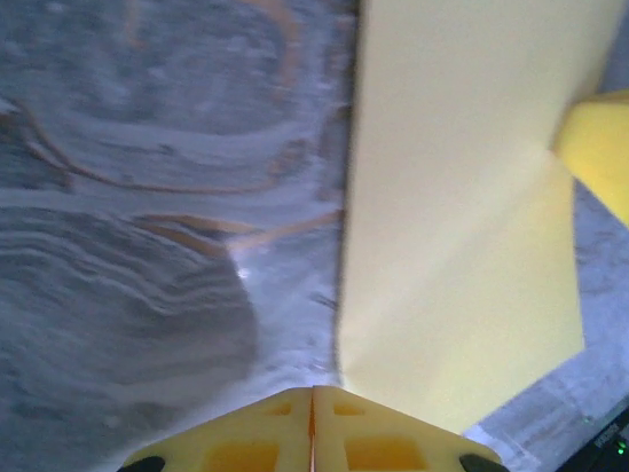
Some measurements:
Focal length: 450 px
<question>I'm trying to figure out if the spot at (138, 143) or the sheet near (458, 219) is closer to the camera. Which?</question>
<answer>The spot at (138, 143).</answer>
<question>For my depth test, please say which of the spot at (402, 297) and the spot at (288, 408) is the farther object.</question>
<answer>The spot at (402, 297).</answer>
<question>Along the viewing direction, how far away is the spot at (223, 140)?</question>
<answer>71 mm.</answer>
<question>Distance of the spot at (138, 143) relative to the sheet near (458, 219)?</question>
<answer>86 mm.</answer>
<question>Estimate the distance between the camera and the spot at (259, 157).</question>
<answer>76 mm.</answer>
